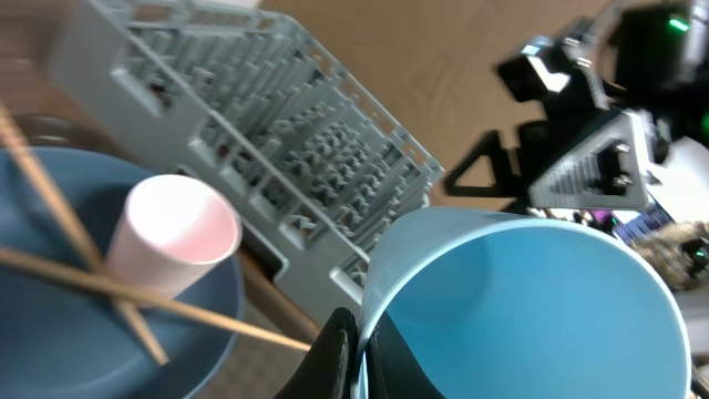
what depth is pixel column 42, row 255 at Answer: Around 25.2 centimeters.
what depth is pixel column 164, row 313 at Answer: Around 27.9 centimeters.
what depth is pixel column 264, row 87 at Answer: Around 54.7 centimeters.
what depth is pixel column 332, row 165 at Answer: Around 62.4 centimeters.
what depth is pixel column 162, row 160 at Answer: Around 35.9 centimeters.
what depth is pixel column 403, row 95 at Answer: Around 91.4 centimeters.
